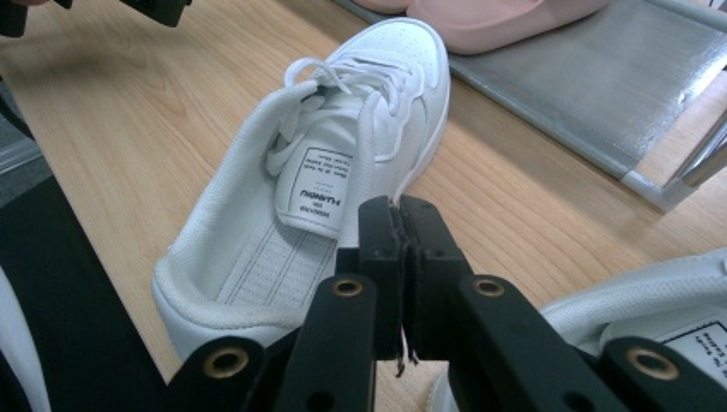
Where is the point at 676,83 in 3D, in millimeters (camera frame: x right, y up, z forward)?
(273, 106, 322)

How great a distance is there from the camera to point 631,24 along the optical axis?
36.9 centimetres

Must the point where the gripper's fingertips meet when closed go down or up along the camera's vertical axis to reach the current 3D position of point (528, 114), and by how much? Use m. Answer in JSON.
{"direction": "up", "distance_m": 0.079}

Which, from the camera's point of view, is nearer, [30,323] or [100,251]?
[100,251]

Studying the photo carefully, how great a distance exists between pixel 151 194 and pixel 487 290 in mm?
253

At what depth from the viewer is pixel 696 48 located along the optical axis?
347mm

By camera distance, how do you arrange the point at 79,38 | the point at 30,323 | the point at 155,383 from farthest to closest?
the point at 79,38
the point at 30,323
the point at 155,383

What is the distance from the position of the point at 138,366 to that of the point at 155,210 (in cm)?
9.9

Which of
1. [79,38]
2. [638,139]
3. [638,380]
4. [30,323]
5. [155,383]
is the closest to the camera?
[638,380]

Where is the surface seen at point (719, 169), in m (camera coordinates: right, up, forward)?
(0.209, 0.021, 0.217)

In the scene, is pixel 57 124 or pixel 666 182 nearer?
pixel 666 182

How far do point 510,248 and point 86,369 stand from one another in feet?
0.920

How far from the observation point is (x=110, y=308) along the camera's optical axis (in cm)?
25.4

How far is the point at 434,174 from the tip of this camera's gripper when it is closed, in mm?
165

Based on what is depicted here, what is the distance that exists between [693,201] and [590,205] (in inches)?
2.88

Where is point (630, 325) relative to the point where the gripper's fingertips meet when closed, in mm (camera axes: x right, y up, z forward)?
(107, -46, 48)

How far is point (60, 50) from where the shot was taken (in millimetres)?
345

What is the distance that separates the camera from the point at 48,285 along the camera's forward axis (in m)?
0.271

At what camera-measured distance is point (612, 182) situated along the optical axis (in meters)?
0.266

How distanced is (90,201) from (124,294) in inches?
3.16

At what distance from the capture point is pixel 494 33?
32.5 centimetres

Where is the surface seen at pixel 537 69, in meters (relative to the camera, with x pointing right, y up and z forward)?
(0.156, 0.121, 0.330)

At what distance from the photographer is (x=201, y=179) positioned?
265 mm

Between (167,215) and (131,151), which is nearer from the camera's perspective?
(167,215)

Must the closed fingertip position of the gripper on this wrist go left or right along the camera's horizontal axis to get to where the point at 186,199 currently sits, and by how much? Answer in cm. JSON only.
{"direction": "left", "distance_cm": 13.0}

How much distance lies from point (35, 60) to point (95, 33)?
2.24 inches

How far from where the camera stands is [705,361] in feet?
0.470
